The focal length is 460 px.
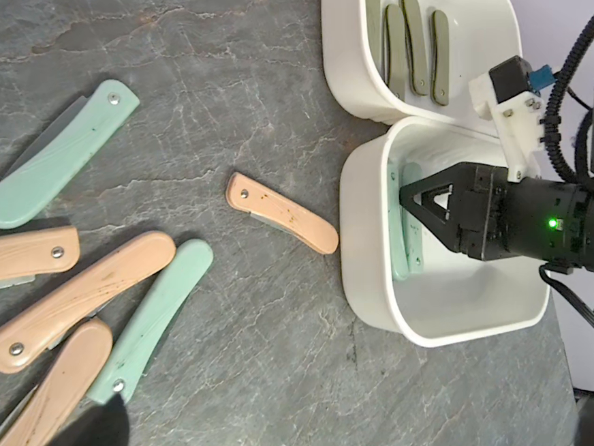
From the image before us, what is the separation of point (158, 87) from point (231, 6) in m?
0.09

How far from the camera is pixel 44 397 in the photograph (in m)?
0.25

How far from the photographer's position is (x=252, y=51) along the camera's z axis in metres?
0.34

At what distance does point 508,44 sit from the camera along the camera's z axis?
1.547 feet

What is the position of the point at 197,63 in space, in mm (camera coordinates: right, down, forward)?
(-67, -105, 315)

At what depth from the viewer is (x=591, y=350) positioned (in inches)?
25.46

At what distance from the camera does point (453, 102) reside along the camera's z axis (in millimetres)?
486

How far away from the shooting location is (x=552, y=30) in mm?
576

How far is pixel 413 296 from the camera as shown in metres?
0.42

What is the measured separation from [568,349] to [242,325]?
567 mm

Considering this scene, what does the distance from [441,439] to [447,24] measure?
393 millimetres

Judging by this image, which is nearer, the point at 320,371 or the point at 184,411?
the point at 184,411

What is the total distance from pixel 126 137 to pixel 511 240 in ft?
0.84

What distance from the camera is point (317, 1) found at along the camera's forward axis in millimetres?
385

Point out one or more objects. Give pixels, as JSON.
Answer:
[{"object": "white box", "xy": [455, 335]}]

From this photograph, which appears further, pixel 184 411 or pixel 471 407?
pixel 471 407

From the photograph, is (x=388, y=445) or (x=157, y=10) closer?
(x=157, y=10)

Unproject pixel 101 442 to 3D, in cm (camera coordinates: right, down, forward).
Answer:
(-3.6, 3.8, 9.5)
